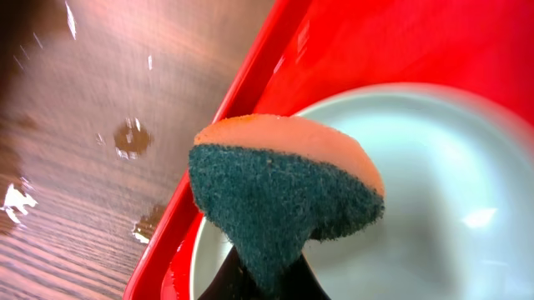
**Question:** Does the dirty plate at (447, 248) appear somewhere other than right of the photo's centre?
**Answer:** No.

**Question:** If the goal is to get the dirty plate at (447, 248) nearer the photo's vertical midline, should I tap its left or right side?
**Answer:** Right.

